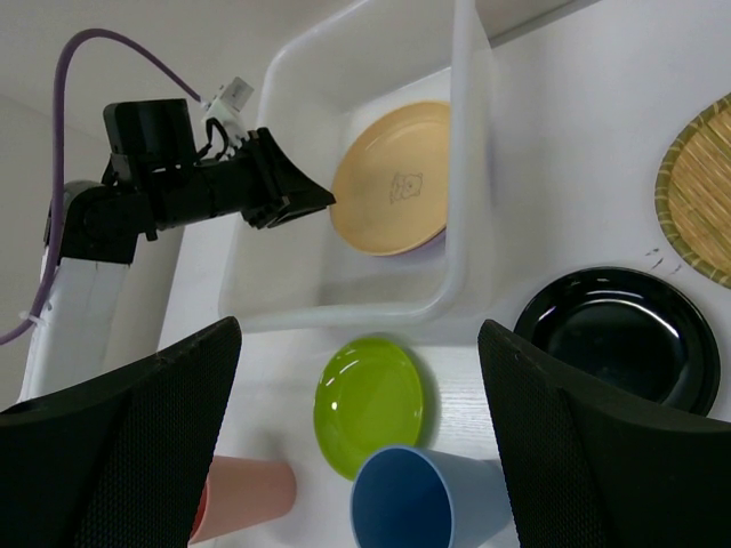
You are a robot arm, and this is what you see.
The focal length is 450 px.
If the woven disc were dragged vertically to the bottom of the photo, would the bottom-left quarter contain it? no
Swiping on a touchscreen showing this image from the woven disc straight over to the blue cup, would the swipe go right or left? left
Cutting away the image from the bottom up, is the woven disc gone before the blue cup? no
Say someone nudges the black plate @ (618, 324) straight away from the middle of the picture. Would it slide right or left? right
